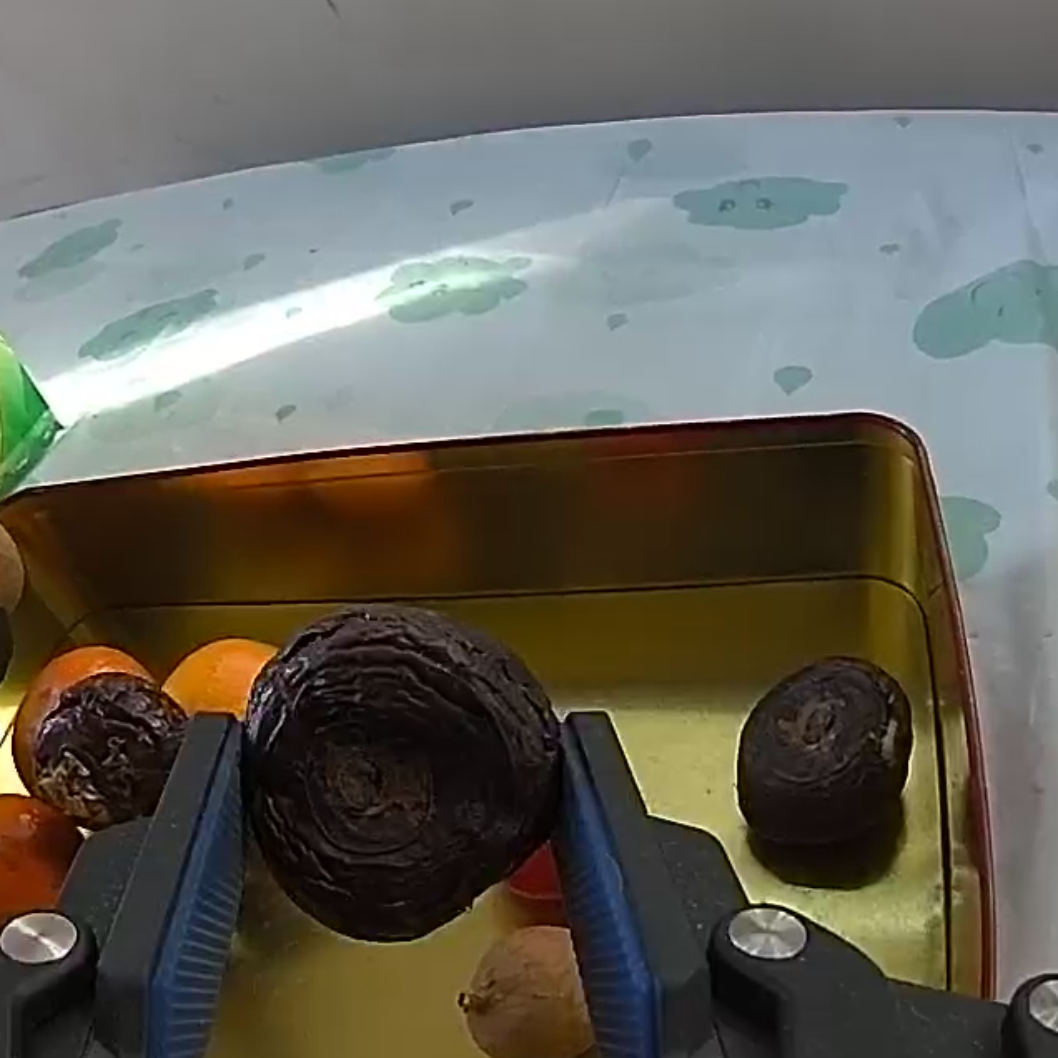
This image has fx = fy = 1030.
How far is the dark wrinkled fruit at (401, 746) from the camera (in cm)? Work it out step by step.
True size ~ 3.8 cm
Endpoints: (401, 608), (401, 939)
Apparent size = 939 - 608 = 331 px
Depth = focal length * true size / apparent size = 1030 * 3.8 / 331 = 11.8 cm
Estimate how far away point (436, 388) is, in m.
0.337
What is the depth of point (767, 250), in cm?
33.8
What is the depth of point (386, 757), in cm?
10.9
